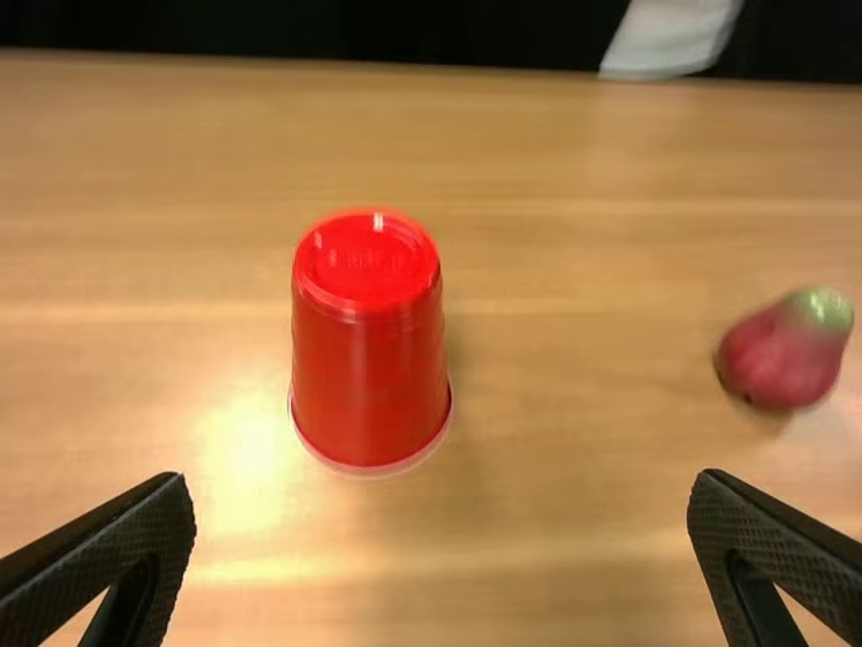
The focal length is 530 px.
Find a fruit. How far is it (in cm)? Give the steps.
Position in the image: (779, 356)
Endpoints: (766, 308), (817, 400)
Apparent size = √((817 - 766)² + (400 - 308)²) = 105 px
Physical size ≈ 5.9 cm
Distance from the camera = focal length × physical size / apparent size = 530 × 5.9 / 105 = 29.8 cm
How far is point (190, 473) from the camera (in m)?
0.272
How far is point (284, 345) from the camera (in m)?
0.328
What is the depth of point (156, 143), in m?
0.451
